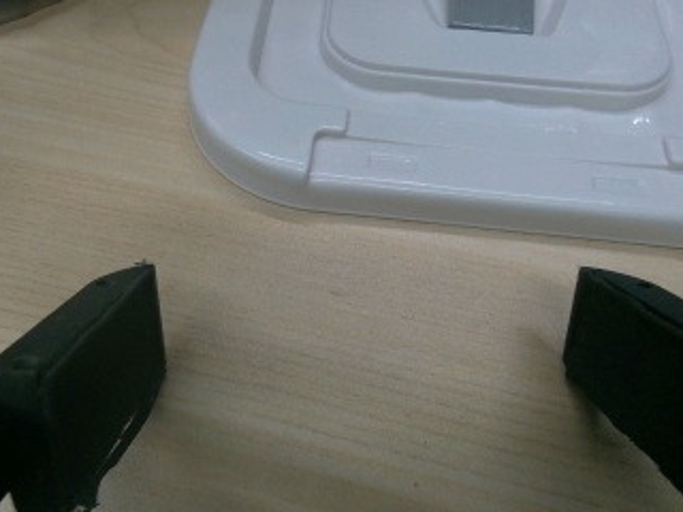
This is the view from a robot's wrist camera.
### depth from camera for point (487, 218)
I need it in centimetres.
11.4 centimetres

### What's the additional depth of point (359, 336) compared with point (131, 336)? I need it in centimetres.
3.1 centimetres

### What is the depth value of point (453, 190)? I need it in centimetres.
10.9 centimetres

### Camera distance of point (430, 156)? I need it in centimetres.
11.3 centimetres

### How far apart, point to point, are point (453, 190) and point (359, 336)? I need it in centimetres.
4.0 centimetres

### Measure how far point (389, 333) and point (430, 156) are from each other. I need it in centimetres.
4.4 centimetres

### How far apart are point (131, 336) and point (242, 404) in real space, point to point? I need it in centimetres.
3.2 centimetres

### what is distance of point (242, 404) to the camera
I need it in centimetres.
9.5 centimetres

